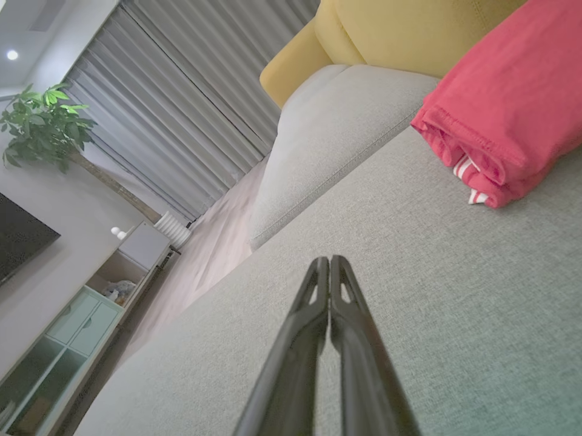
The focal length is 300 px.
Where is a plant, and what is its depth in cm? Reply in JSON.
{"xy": [45, 124], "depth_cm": 251.3}
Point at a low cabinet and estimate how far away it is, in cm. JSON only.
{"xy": [71, 321], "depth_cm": 186.2}
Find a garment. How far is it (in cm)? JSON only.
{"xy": [544, 91], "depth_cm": 17.5}
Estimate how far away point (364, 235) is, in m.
0.271
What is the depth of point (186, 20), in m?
2.931
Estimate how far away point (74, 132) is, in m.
2.635
